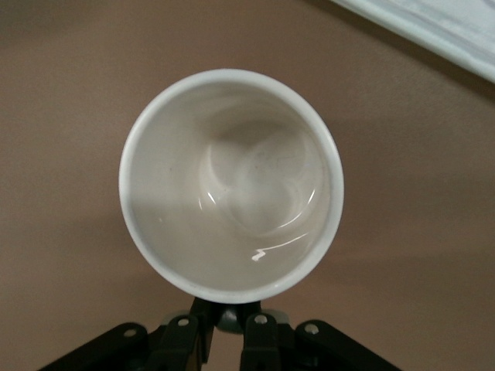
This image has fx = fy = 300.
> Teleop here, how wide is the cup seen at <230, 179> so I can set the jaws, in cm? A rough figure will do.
9 cm
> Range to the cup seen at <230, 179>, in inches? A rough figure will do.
8 in
